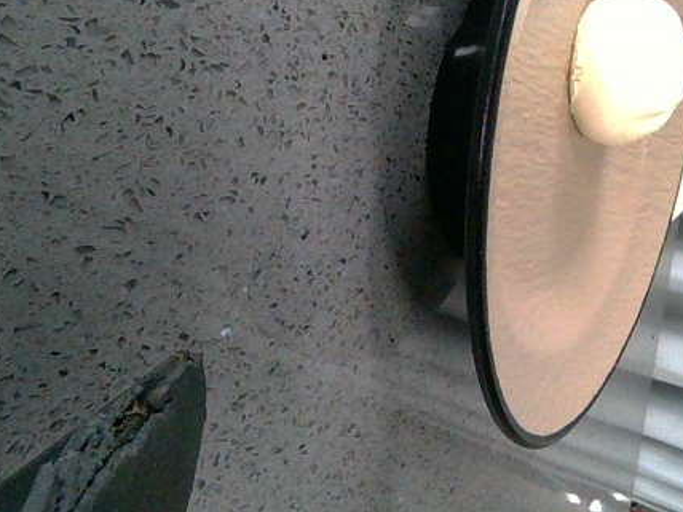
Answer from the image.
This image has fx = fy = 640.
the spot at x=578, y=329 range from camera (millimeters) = 258
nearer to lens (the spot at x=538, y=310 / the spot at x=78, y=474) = spot at x=78, y=474
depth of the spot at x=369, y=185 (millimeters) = 186
